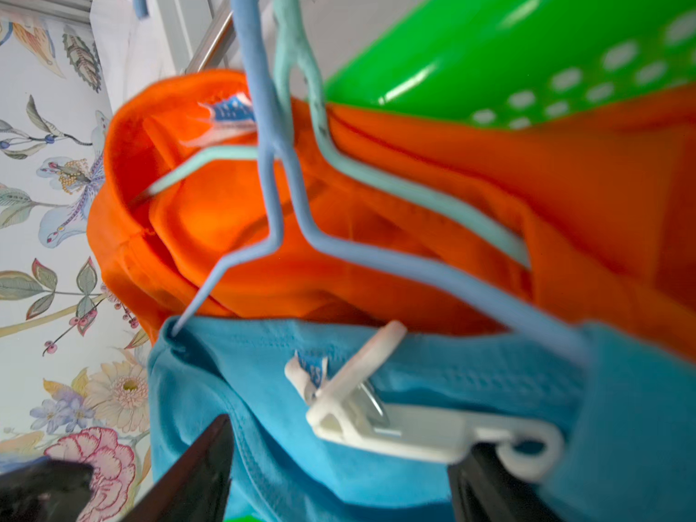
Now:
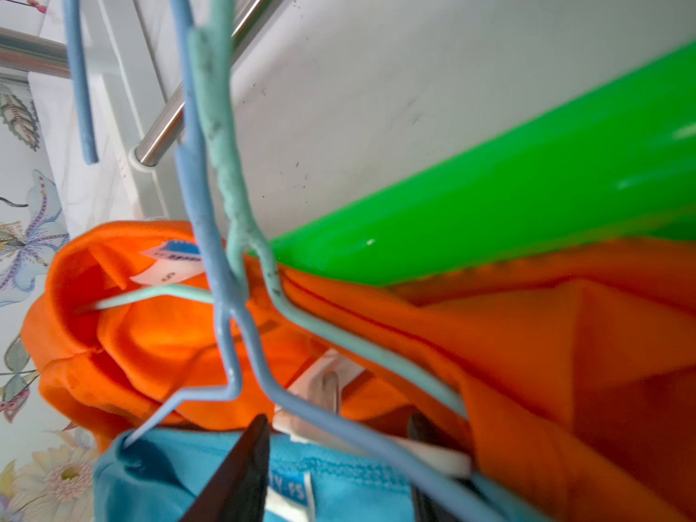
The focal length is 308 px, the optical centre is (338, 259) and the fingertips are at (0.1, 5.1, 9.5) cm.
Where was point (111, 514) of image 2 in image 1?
[162, 399]
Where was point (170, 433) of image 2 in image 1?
[212, 323]
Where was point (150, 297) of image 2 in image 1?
[198, 169]
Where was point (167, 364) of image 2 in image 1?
[212, 252]
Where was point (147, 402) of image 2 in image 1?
[193, 289]
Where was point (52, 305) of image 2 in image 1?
[110, 187]
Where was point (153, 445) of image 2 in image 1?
[197, 339]
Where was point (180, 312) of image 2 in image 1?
[225, 188]
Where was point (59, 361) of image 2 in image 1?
[118, 246]
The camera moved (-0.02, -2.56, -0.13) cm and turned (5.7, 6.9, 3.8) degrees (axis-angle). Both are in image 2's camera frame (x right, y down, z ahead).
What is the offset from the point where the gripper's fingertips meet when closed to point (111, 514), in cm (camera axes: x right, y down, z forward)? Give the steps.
In image 1: (162, 399)
Lens distortion: small, but non-square pixels can throw off triangulation
Depth by eye ≈ 17.3 cm
Right of the camera ≈ -12.7 cm
Down from the camera ≈ 13.4 cm
Offset = (right, down, depth) - fingertips = (-12.7, 13.4, 17.3) - (0.1, 5.1, 9.5) = (-12.8, 8.3, 7.8) cm
Is that point where the fingertips would close? no
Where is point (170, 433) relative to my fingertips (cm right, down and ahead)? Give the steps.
In image 1: (212, 323)
Lens distortion: small, but non-square pixels can throw off triangulation
Depth by eye ≈ 13.9 cm
Right of the camera ≈ -7.6 cm
Down from the camera ≈ 7.3 cm
Offset = (right, down, depth) - fingertips = (-7.6, 7.3, 13.9) - (0.1, 5.1, 9.5) = (-7.7, 2.2, 4.4) cm
Is that point where the fingertips would close? no
